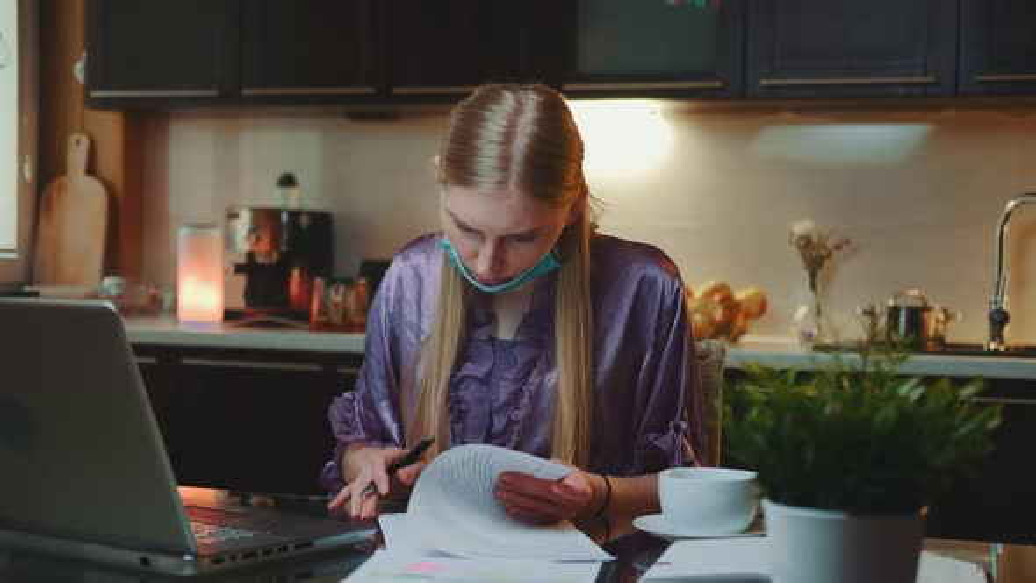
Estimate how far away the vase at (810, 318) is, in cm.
348.4
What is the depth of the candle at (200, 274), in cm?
375.8
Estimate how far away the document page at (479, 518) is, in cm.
138.2
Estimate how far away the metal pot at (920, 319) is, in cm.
324.4
